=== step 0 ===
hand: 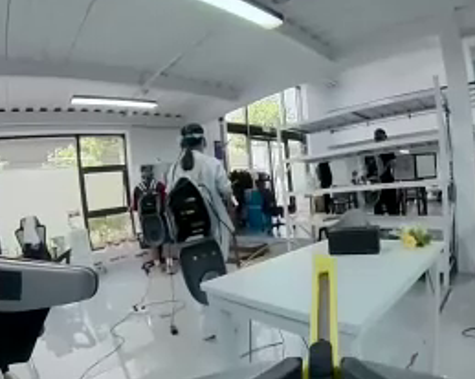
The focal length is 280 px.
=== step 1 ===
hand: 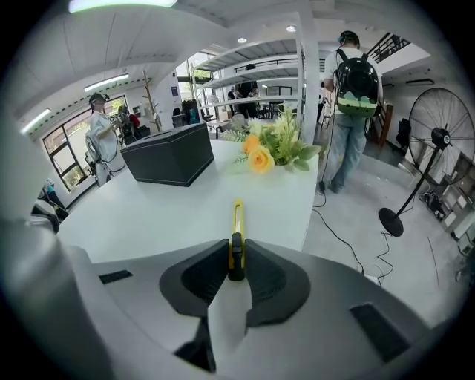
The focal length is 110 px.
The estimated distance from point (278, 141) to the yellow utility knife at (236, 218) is 0.15 m.
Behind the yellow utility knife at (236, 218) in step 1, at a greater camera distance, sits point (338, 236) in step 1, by 0.63 m.
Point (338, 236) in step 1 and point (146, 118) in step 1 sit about 5.88 m from each other.
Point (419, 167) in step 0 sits 3.95 m from the camera.
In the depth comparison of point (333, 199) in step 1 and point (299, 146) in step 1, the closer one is point (299, 146) in step 1.
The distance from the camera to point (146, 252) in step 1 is 0.10 m.
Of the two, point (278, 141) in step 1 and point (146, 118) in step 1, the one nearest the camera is point (278, 141) in step 1.
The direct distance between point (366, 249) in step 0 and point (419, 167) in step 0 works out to 3.93 m.
